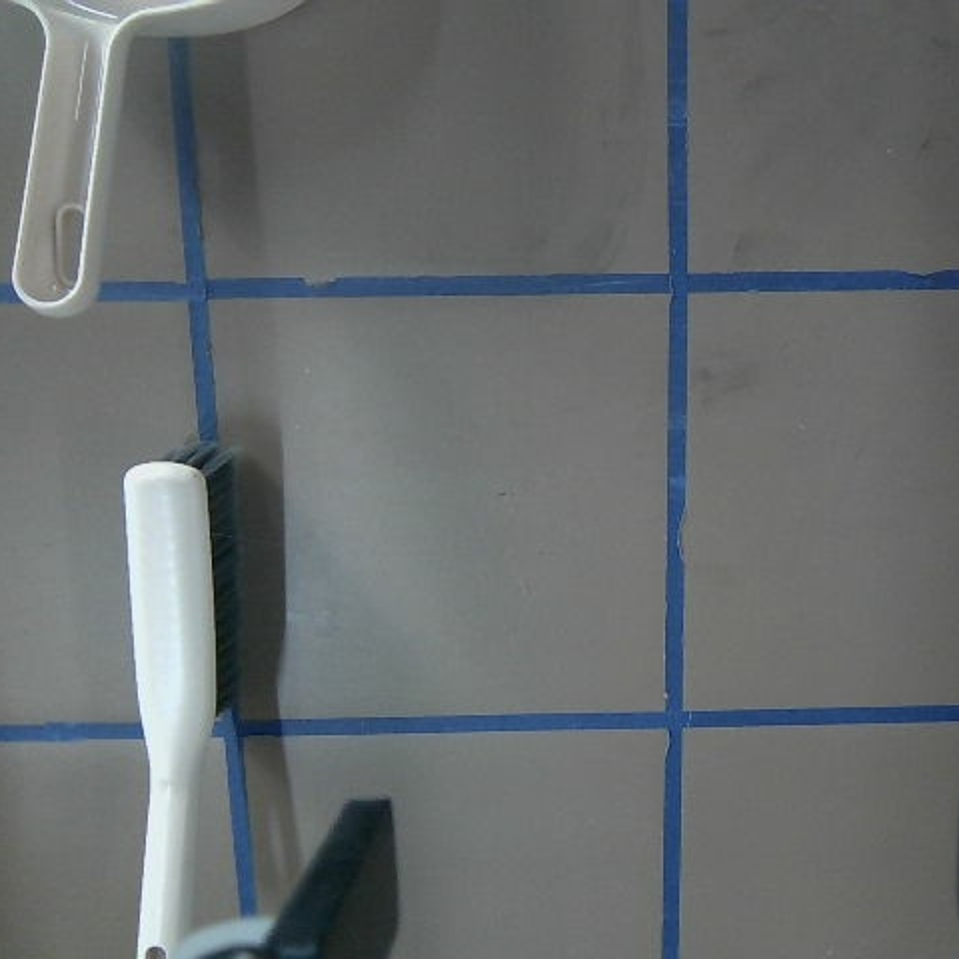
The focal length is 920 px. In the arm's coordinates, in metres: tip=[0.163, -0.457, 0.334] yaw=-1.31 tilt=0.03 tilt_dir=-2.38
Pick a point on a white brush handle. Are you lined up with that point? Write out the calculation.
White brush handle: at (166, 500)
Going straight down, the gripper lands at: (618, 512)
Offset right in the picture: about -0.212 m
Offset up in the picture: about 0.019 m
Picture right, in the arm's axes = (cos(yaw), sin(yaw)) = (cos(-1.31), sin(-1.31)) = (0.258, -0.966)
Picture up, in the arm's axes = (-sin(yaw), cos(yaw)) = (0.966, 0.258)
Move = offset right * picture right + offset up * picture up = -0.212 * (0.258, -0.966) + 0.019 * (0.966, 0.258) = (-0.036, 0.210) m
New position = tip + move = (0.163, -0.457) + (-0.036, 0.210) = (0.127, -0.247) m
Length of the move = sqrt((-0.036)^2 + 0.210^2) = 0.213 m
Lined up (within 0.02 m)? 0.213 >= 0.02, so no
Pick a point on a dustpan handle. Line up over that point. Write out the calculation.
Dustpan handle: at (86, 50)
Going straight down, the gripper lands at: (618, 512)
Offset right in the picture: about -0.229 m
Offset up in the picture: about 0.219 m
Picture right, in the arm's axes = (cos(yaw), sin(yaw)) = (cos(-1.31), sin(-1.31)) = (0.258, -0.966)
Picture up, in the arm's axes = (-sin(yaw), cos(yaw)) = (0.966, 0.258)
Move = offset right * picture right + offset up * picture up = -0.229 * (0.258, -0.966) + 0.219 * (0.966, 0.258) = (0.152, 0.278) m
New position = tip + move = (0.163, -0.457) + (0.152, 0.278) = (0.315, -0.179) m
Length of the move = sqrt(0.152^2 + 0.278^2) = 0.317 m
Lined up to begin with (within 0.02 m)? 0.317 >= 0.02, so no
